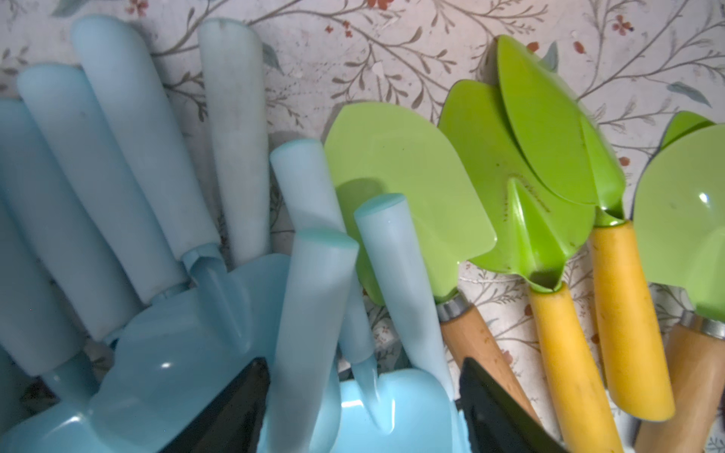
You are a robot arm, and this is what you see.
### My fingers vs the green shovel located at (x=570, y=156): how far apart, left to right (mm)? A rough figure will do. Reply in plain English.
The lateral offset of the green shovel located at (x=570, y=156) from the gripper fingertips is 101 millimetres to the right.

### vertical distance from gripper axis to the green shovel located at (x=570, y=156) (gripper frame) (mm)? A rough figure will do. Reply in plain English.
Aligning the fingers with the green shovel located at (x=570, y=156), as seen in the wrist camera, takes a vertical move of 60 millimetres up.

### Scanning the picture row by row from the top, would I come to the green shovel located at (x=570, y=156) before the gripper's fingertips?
Yes.

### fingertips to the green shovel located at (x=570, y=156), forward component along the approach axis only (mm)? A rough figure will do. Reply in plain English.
Projected onto the approach axis, the distance from the fingertips to the green shovel located at (x=570, y=156) comes to 62 millimetres.

